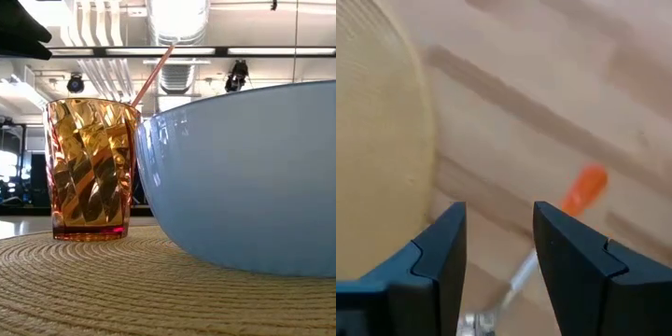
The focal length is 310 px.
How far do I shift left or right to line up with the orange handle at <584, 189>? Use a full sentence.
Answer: Laterally, the orange handle at <584, 189> lies away from the gripper tips by 6.8 cm right.
